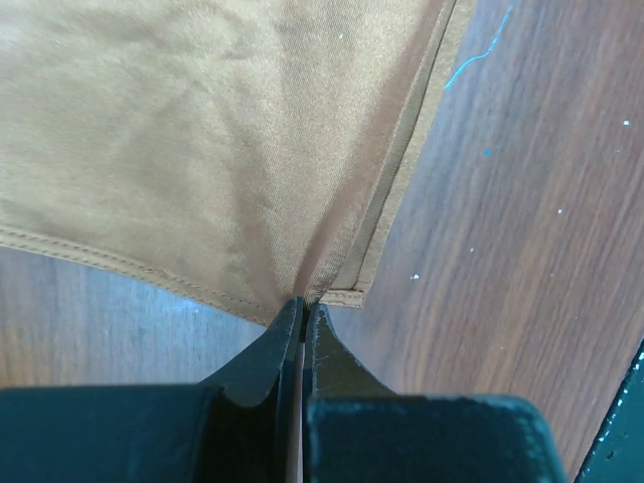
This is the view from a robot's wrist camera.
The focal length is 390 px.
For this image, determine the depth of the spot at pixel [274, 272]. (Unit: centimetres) Its depth is about 16.9 cm.
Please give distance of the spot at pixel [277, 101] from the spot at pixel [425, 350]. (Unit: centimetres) Best guess: 14.4 cm.
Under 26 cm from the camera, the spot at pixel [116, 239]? Yes.
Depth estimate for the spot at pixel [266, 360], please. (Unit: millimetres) 88 mm or so.
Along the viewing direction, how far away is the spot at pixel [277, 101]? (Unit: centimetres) Looks like 15.0 cm.
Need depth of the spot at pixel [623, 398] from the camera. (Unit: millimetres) It's about 247 mm away.
